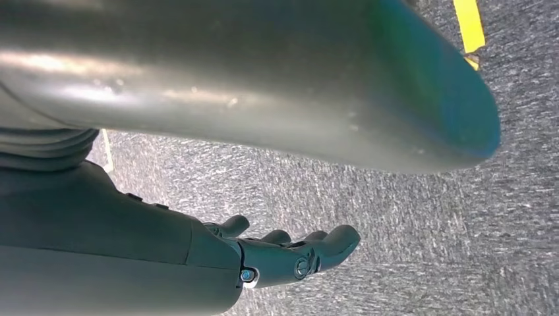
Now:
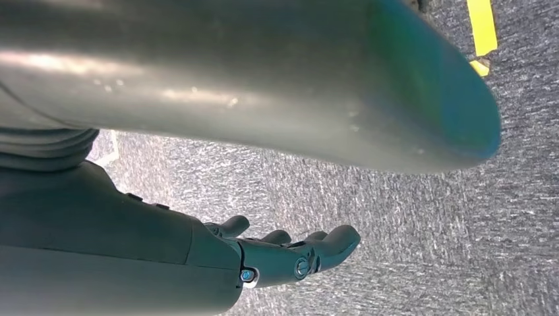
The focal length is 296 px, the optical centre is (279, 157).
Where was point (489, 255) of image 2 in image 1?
[488, 251]
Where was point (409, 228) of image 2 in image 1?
[407, 227]
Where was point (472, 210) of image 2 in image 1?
[470, 206]
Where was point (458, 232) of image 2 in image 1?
[456, 229]
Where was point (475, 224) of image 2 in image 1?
[473, 220]
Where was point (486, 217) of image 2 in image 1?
[484, 212]
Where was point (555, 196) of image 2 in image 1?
[550, 188]
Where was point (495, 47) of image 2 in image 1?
[483, 44]
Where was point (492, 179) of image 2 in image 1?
[487, 174]
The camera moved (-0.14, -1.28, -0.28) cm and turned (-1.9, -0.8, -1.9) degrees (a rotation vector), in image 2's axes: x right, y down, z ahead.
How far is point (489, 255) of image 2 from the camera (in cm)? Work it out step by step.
Match in image 1: (488, 251)
Lens distortion: small
Corrected for the turn = (488, 251) rotated by (1.9, 0.8, 1.9) degrees = (489, 248)
Disparity in y = 248 - 255 = -7 px, too small to triangulate
Estimated depth ~ 49.7 cm
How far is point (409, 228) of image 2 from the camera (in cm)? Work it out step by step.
Match in image 1: (407, 227)
Lens distortion: small
Corrected for the turn = (407, 227) rotated by (1.9, 0.8, 1.9) degrees = (409, 221)
Disparity in y = 221 - 228 = -7 px, too small to triangulate
Estimated depth ~ 56.7 cm
